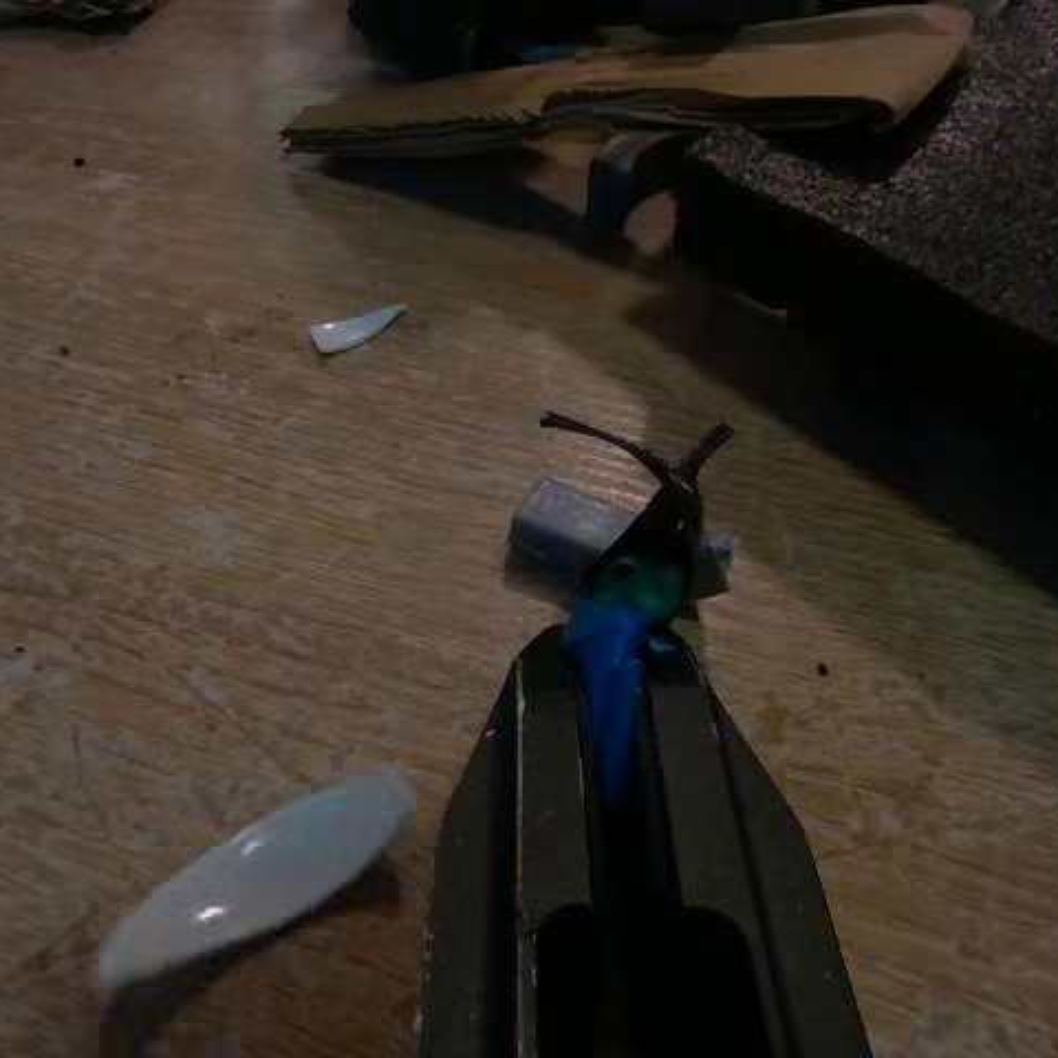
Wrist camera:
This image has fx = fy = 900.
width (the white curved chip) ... 1.1 cm.
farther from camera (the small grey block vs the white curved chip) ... The small grey block.
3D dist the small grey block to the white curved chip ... 6.1 cm.
